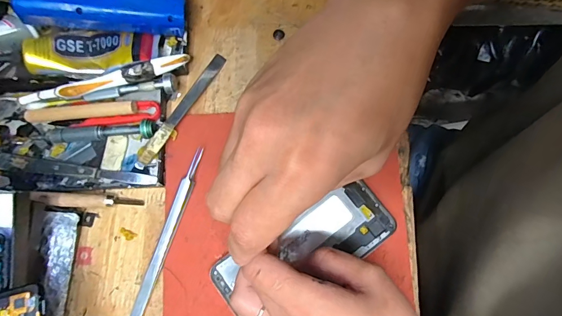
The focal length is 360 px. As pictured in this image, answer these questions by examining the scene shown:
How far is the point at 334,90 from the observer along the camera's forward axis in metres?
0.16

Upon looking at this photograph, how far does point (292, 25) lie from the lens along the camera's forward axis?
354mm

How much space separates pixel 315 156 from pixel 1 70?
32.5 centimetres

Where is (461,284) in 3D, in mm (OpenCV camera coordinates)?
(158, 111, 320)

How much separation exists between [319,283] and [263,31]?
0.24m

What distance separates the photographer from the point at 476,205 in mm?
318

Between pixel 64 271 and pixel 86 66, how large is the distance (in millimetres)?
175

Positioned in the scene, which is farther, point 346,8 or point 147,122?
point 147,122

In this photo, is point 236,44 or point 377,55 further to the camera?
point 236,44

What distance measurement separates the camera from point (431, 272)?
36.4 cm

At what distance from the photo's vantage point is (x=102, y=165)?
0.32 meters

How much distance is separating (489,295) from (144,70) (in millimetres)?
341

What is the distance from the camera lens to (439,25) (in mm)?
165

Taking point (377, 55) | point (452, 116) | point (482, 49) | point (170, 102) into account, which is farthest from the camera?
point (452, 116)

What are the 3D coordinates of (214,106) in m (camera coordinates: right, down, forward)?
(-0.062, -0.048, 0.339)

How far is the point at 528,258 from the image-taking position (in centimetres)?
26.0

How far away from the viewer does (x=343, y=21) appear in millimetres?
169

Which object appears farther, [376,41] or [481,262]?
[481,262]

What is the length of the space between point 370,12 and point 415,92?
0.04 m

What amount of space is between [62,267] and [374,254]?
25.2 centimetres

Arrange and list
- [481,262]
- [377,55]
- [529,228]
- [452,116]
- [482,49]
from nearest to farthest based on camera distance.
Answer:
[377,55]
[529,228]
[481,262]
[482,49]
[452,116]

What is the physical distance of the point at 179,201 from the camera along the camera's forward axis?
1.015 feet

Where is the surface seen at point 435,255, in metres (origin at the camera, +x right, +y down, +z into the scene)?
(0.153, 0.097, 0.362)
